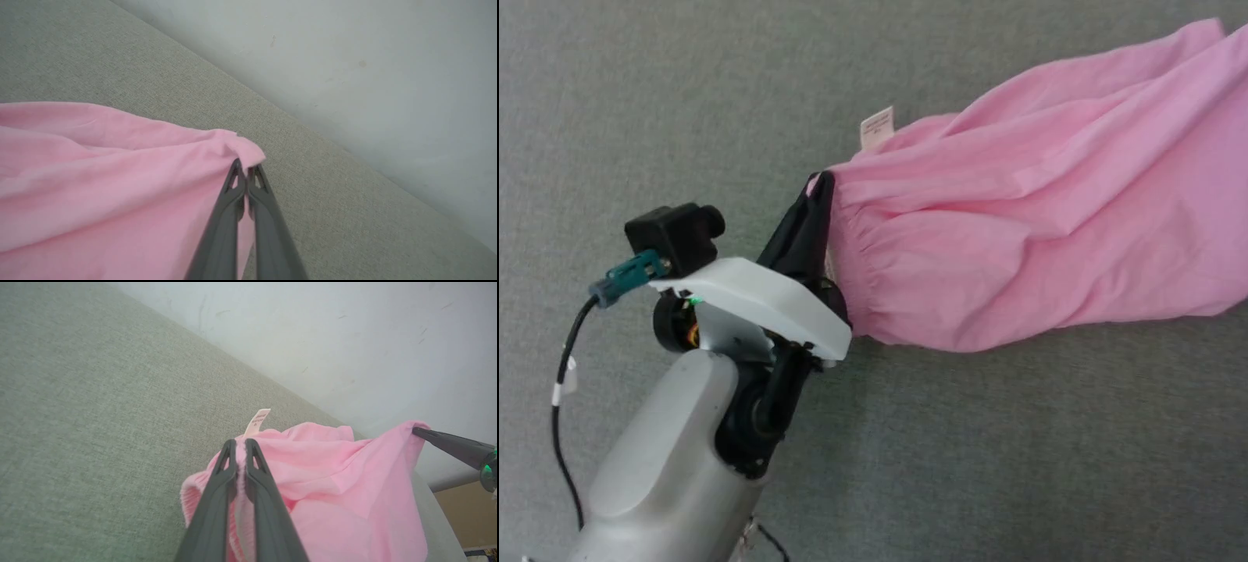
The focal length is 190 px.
Operator: More than 0.59 metres between the camera and the pale wall seen at (349, 58)? Yes or no?
Robot: no
Operator: More than 0.69 metres between the camera and the point at (407, 125)? Yes or no?
Robot: no
Operator: More than 0.068 metres between the camera and the point at (165, 219)? Yes or no?
Robot: yes
Operator: More than 0.1 metres between the camera and the point at (329, 259)? Yes or no?
Robot: yes
